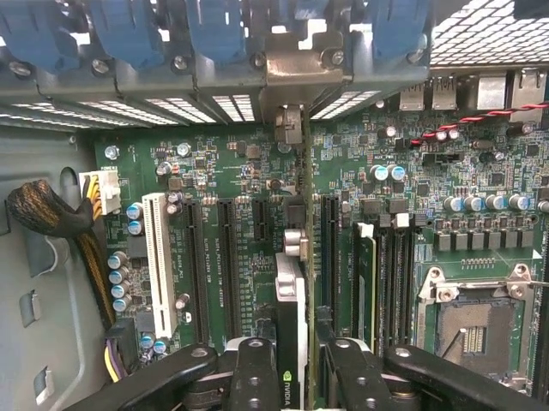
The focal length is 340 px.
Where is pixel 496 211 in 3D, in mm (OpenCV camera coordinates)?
(138, 1, 207)

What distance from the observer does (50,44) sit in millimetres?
74

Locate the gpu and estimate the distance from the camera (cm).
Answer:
(290, 290), 13.8 cm

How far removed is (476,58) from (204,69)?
128 millimetres

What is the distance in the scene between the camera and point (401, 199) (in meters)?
0.202

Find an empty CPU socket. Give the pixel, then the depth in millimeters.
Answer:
(469, 330), 218 millimeters

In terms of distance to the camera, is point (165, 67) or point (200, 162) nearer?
point (165, 67)

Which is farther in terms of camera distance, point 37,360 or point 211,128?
point 211,128

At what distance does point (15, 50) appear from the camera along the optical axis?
7.4 centimetres

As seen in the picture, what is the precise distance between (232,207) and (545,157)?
193 millimetres

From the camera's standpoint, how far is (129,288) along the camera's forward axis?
8.17 inches

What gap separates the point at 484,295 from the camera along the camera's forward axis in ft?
0.702

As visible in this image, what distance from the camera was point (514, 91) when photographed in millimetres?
168

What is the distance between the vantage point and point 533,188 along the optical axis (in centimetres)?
20.6

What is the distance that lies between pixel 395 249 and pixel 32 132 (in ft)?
0.660

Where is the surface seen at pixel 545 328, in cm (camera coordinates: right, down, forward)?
(17.8, 7.8, 21.8)

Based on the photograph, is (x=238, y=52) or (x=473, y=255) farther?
(x=473, y=255)

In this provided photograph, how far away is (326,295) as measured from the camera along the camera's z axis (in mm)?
208

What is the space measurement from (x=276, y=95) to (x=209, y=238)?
122 millimetres
